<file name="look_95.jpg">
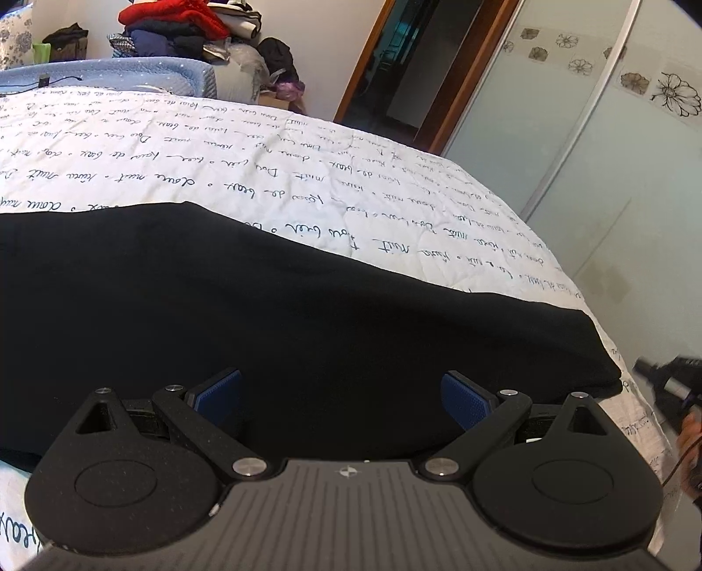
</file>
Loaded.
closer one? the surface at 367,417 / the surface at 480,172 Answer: the surface at 367,417
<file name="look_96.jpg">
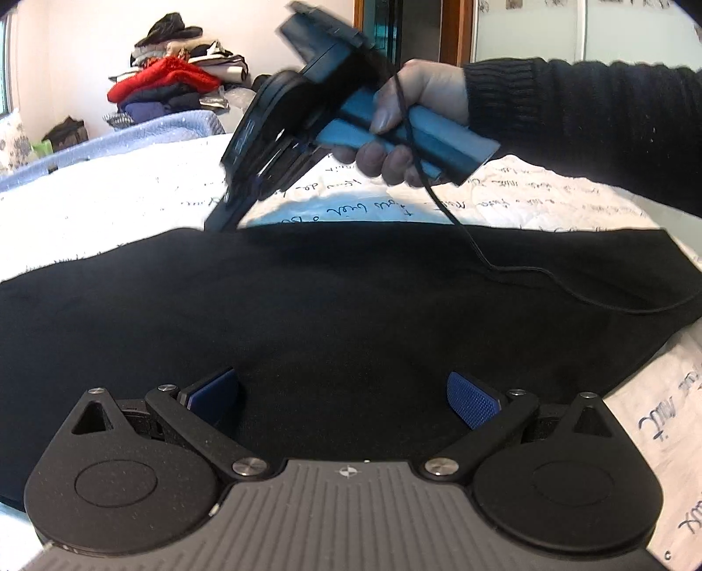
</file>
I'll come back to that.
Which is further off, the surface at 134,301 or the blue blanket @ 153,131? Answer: the blue blanket @ 153,131
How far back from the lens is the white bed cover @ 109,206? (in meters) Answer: 0.31 m
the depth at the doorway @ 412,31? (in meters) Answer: 2.91 m
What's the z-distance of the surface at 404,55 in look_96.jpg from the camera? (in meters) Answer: 3.17 m
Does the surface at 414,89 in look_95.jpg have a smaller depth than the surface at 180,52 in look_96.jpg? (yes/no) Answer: no
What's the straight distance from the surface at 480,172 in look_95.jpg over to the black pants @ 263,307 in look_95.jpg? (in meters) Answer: 1.30 m
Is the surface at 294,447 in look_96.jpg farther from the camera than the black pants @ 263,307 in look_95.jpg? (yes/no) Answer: no
